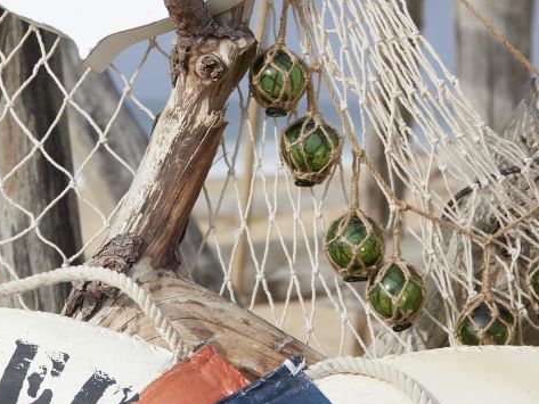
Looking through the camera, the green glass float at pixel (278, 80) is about 111.1 cm away.
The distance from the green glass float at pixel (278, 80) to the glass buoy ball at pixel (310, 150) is 5.6 cm.
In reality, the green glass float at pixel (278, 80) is 4.0 cm wide.
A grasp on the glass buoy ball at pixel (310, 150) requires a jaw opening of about 5.0 cm.
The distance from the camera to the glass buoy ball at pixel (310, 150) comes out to 112.2 cm.
